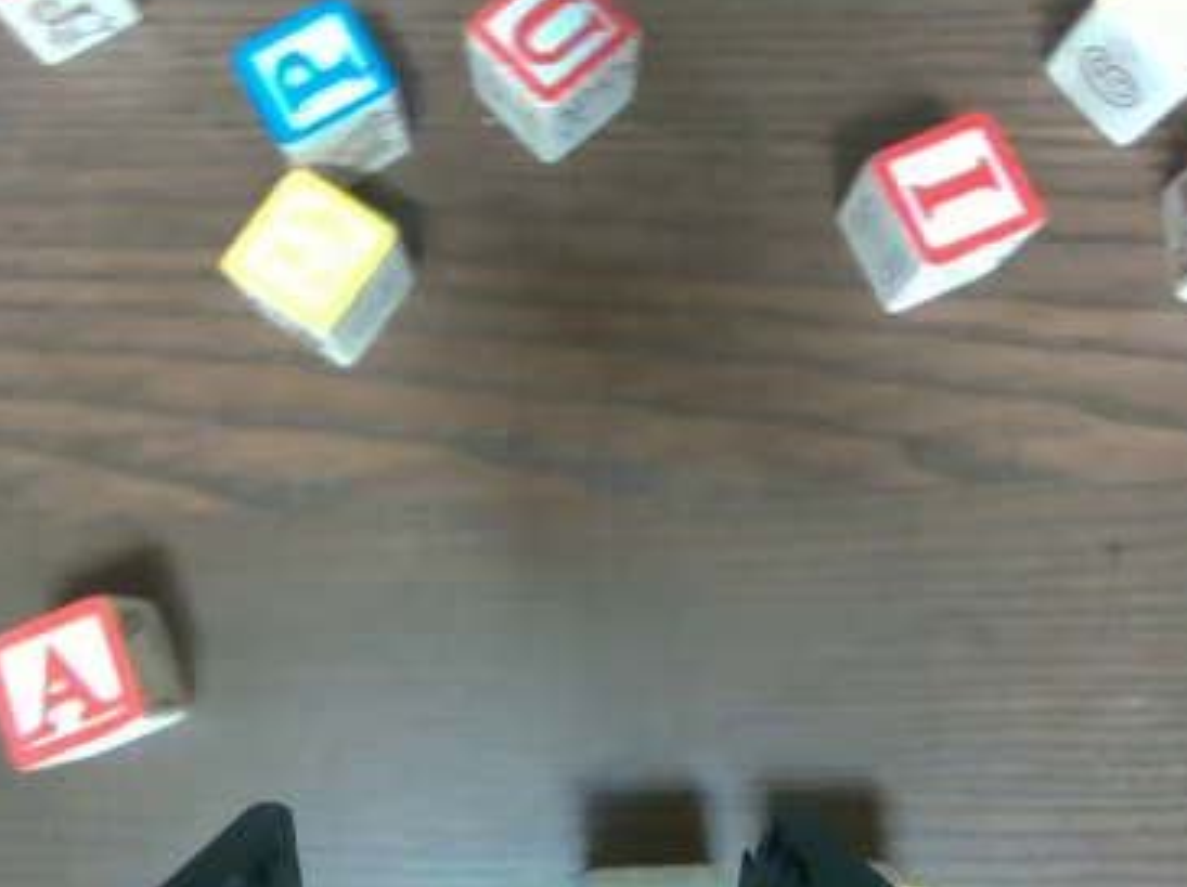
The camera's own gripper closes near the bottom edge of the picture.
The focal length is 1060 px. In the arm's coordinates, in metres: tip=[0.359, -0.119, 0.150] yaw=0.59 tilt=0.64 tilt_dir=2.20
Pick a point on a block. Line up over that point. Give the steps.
Block: pixel (1182, 8)
Where the gripper would land: (528, 756)
Offset right in the picture ≈ 0.148 m
Offset up in the picture ≈ 0.168 m
Picture right, in the arm's axes = (cos(yaw), sin(yaw)) = (cos(0.59), sin(0.59)) = (0.831, 0.556)
Picture up, in the arm's axes = (-sin(yaw), cos(yaw)) = (-0.556, 0.831)
Move = offset right · picture right + offset up · picture up = 0.148 · (0.831, 0.556) + 0.168 · (-0.556, 0.831) = (0.030, 0.222) m
Target = tip + move = (0.359, -0.119) + (0.030, 0.222) = (0.389, 0.103) m
Length of the move = √(0.030² + 0.222²) = 0.224 m
Already lined up (within 0.02 m)? 0.224 ≥ 0.02, so no
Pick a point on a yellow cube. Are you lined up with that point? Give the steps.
Yellow cube: pixel (317, 261)
Where the gripper would land: (528, 756)
Offset right in the picture ≈ -0.048 m
Offset up in the picture ≈ 0.110 m
Picture right, in the arm's axes = (cos(yaw), sin(yaw)) = (cos(0.59), sin(0.59)) = (0.831, 0.556)
Picture up, in the arm's axes = (-sin(yaw), cos(yaw)) = (-0.556, 0.831)
Move = offset right · picture right + offset up · picture up = -0.048 · (0.831, 0.556) + 0.110 · (-0.556, 0.831) = (-0.101, 0.065) m
Target = tip + move = (0.359, -0.119) + (-0.101, 0.065) = (0.258, -0.054) m
Length of the move = √((-0.101)² + 0.065²) = 0.120 m
Lined up (within 0.02 m)? 0.120 ≥ 0.02, so no
